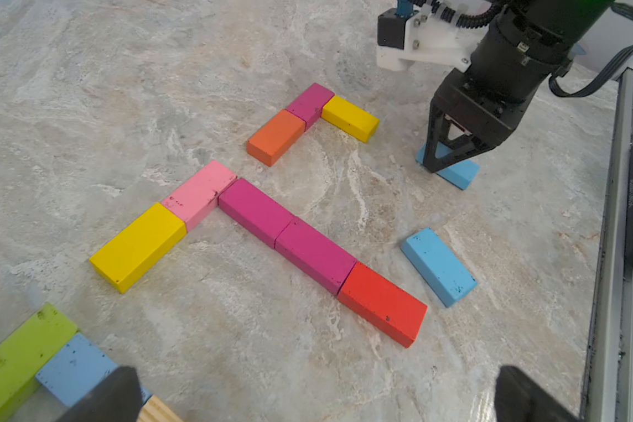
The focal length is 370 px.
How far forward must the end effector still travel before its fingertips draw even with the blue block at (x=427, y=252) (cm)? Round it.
18 centimeters more.
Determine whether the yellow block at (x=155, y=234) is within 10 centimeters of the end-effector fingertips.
No.
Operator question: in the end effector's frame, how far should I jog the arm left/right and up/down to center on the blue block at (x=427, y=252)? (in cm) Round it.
Aligning the claw with the blue block at (x=427, y=252) in the gripper frame takes 9 centimeters right and 11 centimeters down.
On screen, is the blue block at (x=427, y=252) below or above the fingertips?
The blue block at (x=427, y=252) appears above the fingertips in the photo.
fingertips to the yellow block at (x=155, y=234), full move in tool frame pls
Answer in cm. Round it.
You'd move 12 centimeters left, 8 centimeters down and 16 centimeters forward.
